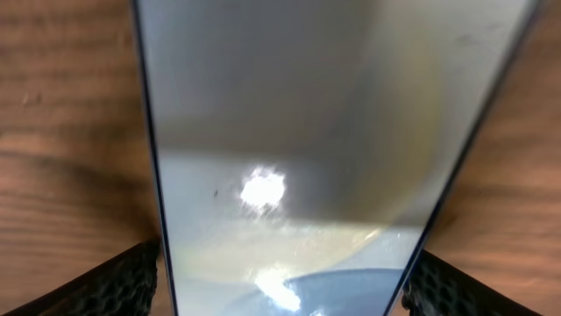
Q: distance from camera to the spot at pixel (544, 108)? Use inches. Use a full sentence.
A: In camera coordinates, the spot at pixel (544, 108) has a depth of 2.7 in.
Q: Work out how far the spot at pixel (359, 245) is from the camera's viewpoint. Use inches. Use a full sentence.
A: The range from the camera to the spot at pixel (359, 245) is 3.4 in.
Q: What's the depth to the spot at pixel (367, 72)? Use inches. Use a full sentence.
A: The distance between the lens and the spot at pixel (367, 72) is 2.5 in.
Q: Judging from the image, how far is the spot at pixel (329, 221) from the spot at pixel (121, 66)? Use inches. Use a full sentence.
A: The actual distance between the spot at pixel (329, 221) and the spot at pixel (121, 66) is close to 2.7 in.
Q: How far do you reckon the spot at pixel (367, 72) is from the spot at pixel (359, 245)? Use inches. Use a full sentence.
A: Going straight from the spot at pixel (367, 72) to the spot at pixel (359, 245) covers 2.0 in.
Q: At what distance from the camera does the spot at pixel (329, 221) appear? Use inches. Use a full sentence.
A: The camera sees the spot at pixel (329, 221) at a depth of 3.3 in.
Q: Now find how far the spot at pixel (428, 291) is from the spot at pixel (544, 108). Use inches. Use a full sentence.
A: A string stretched from the spot at pixel (544, 108) to the spot at pixel (428, 291) would measure 2.2 in.
